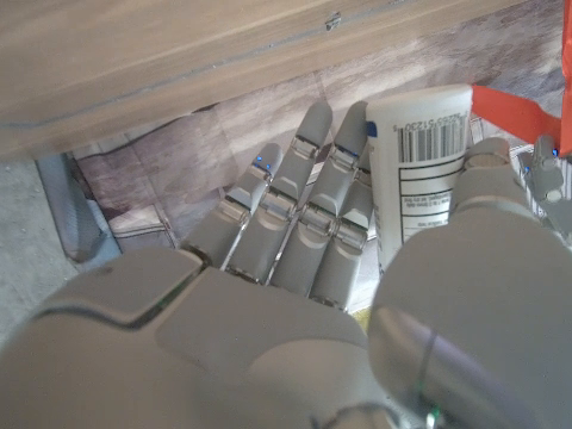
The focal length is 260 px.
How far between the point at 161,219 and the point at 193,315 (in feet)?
2.370

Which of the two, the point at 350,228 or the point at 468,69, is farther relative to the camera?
the point at 468,69

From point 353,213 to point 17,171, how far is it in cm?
75.7

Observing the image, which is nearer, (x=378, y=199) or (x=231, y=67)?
(x=378, y=199)

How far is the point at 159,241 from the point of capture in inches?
28.94

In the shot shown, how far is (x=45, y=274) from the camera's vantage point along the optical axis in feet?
1.910

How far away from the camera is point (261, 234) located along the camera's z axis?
0.107 m

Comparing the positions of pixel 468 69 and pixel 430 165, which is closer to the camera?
pixel 430 165

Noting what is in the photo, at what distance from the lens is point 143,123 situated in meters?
0.586

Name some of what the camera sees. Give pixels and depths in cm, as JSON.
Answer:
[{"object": "bottle", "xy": [427, 161], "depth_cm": 9.6}]

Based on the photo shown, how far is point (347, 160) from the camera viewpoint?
0.119 metres

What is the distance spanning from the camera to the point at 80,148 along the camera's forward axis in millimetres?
641

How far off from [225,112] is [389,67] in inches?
14.89

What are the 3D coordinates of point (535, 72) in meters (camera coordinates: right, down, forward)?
(0.555, -0.292, 0.567)

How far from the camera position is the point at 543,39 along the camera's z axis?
1.841ft

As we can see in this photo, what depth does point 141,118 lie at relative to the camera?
1.754 feet

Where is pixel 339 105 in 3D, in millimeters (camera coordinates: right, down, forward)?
(123, -230, 608)

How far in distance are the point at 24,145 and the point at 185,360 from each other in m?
0.610
